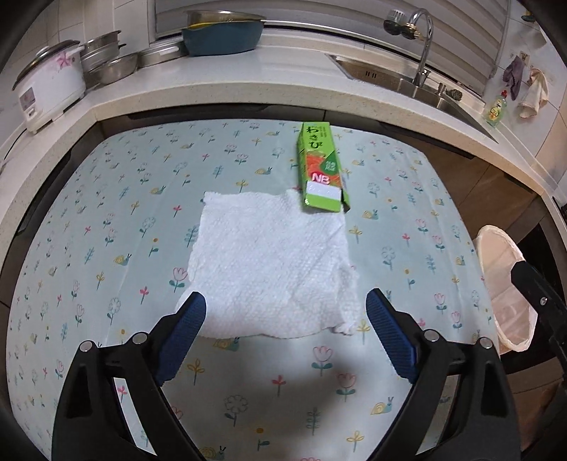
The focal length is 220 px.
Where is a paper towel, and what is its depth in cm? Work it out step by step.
Pixel: (269, 262)
Edges: (187, 267), (351, 261)
Apparent span = √((351 − 187)² + (267 − 261)²) = 164 px
Actual span ≈ 14.9 cm
Distance = focal length × actual span / apparent span = 220 × 14.9 / 164 = 20.0 cm
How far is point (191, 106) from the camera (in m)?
0.327
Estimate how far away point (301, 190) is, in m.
0.248
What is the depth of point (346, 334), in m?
0.155
